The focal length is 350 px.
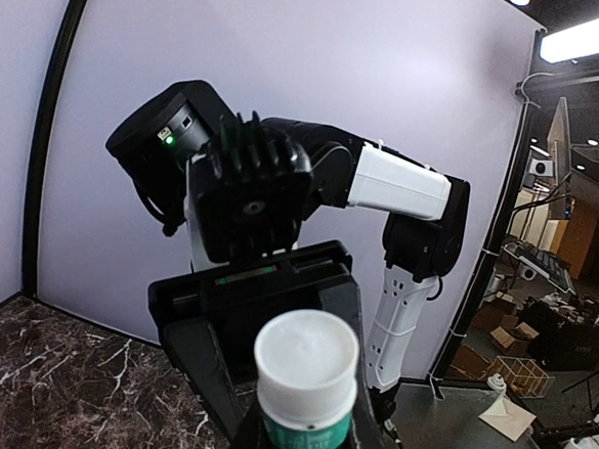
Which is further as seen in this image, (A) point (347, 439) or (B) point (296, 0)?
(B) point (296, 0)

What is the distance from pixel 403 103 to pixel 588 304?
395.8 centimetres

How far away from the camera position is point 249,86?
0.626m

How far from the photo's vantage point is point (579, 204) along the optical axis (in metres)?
3.985

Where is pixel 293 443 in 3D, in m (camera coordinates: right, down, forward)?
(-0.001, 0.044, 0.062)

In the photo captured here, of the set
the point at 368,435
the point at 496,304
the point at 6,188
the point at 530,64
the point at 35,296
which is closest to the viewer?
the point at 368,435

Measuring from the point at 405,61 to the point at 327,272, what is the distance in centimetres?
60.6

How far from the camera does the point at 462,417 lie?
646mm

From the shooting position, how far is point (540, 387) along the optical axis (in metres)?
2.146

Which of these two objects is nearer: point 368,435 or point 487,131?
point 368,435

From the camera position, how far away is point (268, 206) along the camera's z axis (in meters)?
0.108

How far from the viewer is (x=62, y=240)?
0.677 m

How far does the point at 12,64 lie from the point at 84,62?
16.8 centimetres

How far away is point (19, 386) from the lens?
39.4 cm

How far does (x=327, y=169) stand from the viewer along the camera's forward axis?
23.5 centimetres

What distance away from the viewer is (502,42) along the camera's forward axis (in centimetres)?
61.1

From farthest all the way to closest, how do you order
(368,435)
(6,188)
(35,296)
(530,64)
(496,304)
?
(496,304) > (35,296) > (530,64) > (6,188) > (368,435)

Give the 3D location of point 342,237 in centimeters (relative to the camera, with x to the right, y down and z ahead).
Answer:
(8.7, 2.7, 70.4)

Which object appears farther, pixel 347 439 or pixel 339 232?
pixel 339 232

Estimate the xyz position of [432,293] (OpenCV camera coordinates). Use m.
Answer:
(0.297, 0.153, 0.737)

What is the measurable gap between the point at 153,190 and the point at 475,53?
28.01 inches

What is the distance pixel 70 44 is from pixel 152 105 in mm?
644

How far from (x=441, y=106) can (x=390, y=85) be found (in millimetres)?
115
